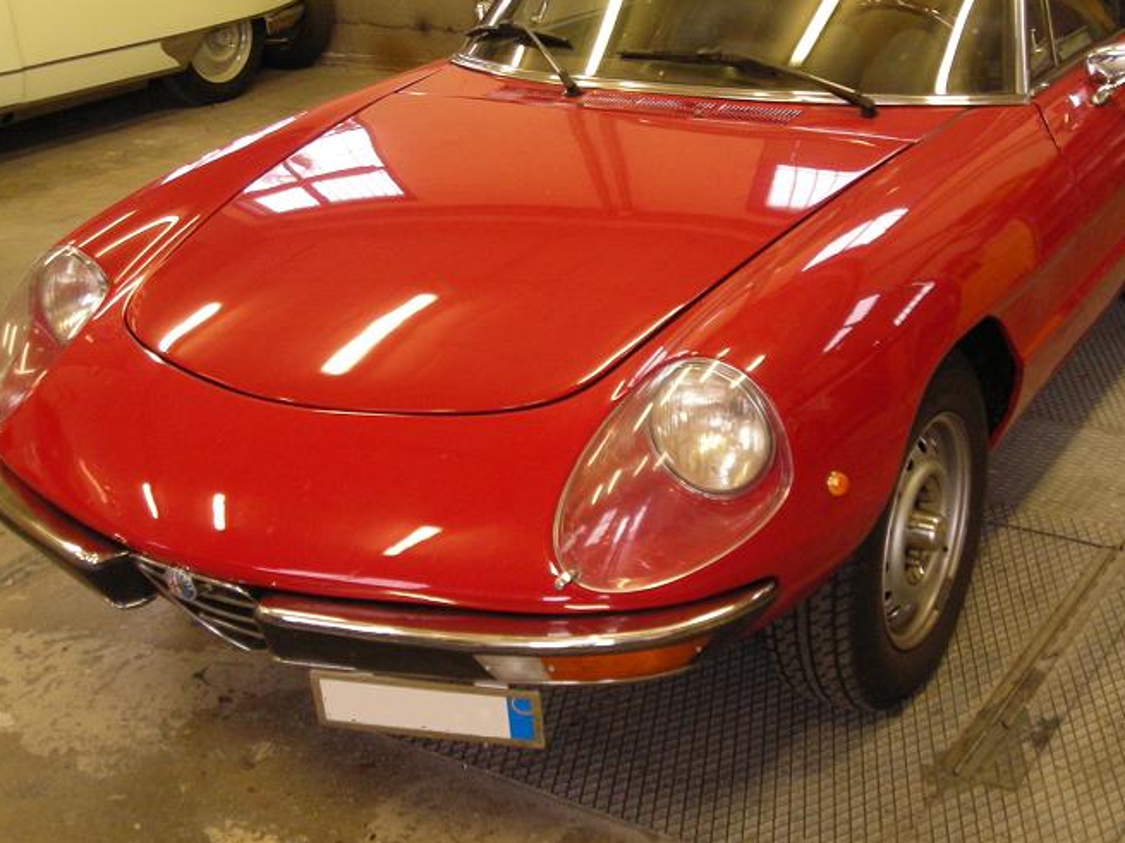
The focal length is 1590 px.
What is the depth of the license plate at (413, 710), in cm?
224.0
